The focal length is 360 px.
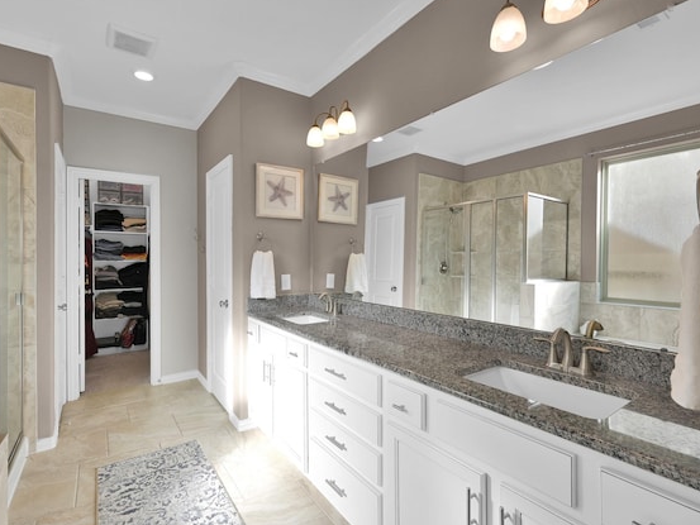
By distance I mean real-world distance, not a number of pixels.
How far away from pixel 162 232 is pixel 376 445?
9.95 feet

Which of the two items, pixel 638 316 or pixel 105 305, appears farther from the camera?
pixel 105 305

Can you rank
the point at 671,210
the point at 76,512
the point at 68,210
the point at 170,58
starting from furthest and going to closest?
the point at 68,210 → the point at 170,58 → the point at 76,512 → the point at 671,210

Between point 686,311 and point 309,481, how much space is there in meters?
1.97

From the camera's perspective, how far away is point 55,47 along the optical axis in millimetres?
2389

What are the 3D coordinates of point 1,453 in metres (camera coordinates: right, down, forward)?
(-1.33, 0.73, 1.33)

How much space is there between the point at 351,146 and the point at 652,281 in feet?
6.24

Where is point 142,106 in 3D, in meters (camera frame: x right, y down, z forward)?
(-1.97, -1.47, 3.32)

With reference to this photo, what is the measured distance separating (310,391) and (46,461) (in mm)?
1869

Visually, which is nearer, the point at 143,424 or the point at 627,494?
the point at 627,494

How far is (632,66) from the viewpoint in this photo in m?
1.28

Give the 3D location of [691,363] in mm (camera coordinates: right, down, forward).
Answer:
(773, 230, 843)

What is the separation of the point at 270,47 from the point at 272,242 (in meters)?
1.38

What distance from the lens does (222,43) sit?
94.5 inches

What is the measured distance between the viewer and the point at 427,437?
4.24 feet

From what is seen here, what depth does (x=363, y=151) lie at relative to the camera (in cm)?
248

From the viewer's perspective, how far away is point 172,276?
3.61 metres

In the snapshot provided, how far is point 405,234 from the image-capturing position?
218 cm

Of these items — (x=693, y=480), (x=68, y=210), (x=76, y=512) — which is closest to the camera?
(x=693, y=480)

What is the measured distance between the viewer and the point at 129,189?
471cm

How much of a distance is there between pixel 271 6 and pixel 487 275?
1924 mm

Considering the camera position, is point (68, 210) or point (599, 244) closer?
point (599, 244)

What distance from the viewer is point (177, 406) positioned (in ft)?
10.1
